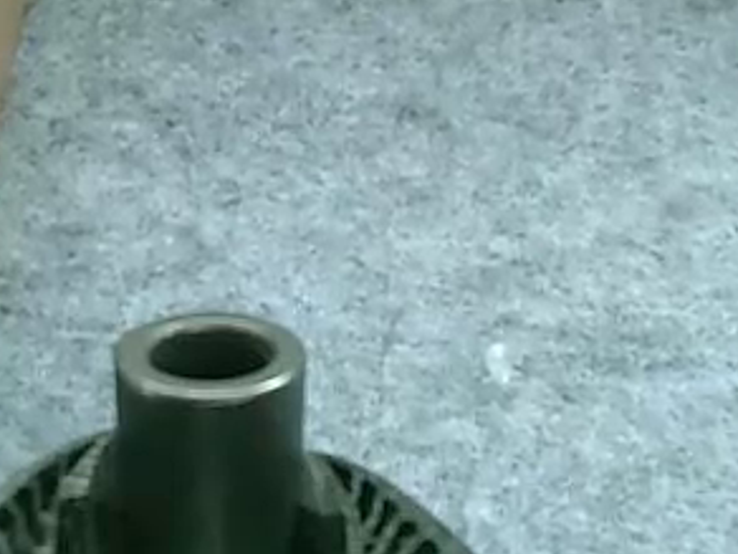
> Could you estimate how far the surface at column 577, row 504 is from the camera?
about 211 millimetres
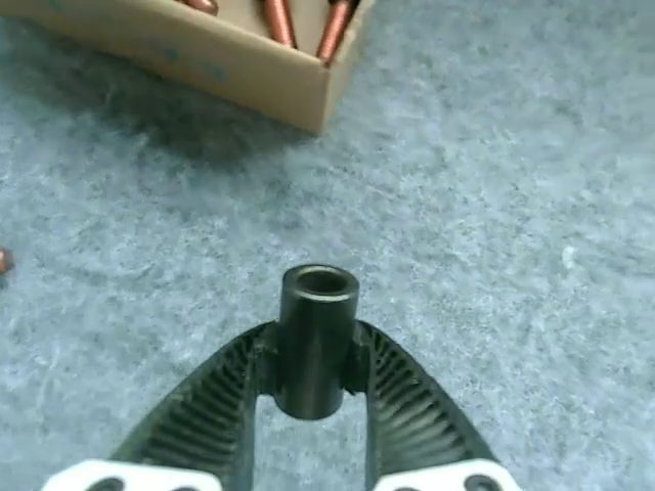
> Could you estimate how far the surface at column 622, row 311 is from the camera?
about 184 millimetres
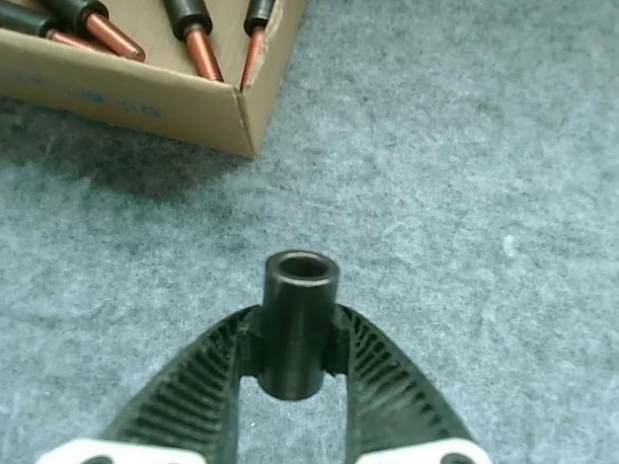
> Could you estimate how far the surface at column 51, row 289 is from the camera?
about 181 millimetres
